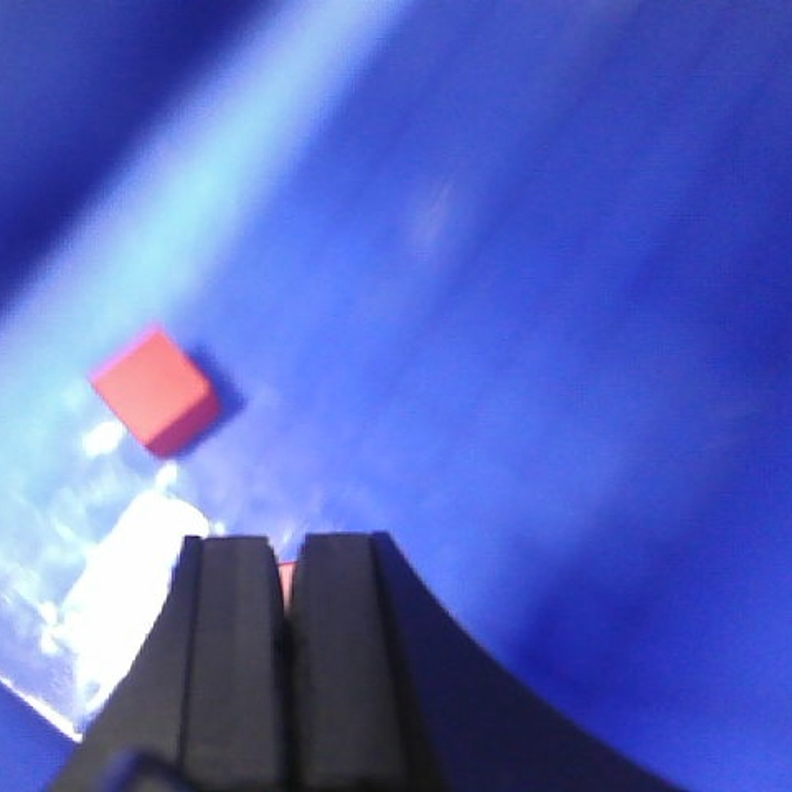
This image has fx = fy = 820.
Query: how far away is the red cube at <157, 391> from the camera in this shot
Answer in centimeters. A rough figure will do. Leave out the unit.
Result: 33
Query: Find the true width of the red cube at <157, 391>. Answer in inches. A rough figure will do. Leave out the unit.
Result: 2
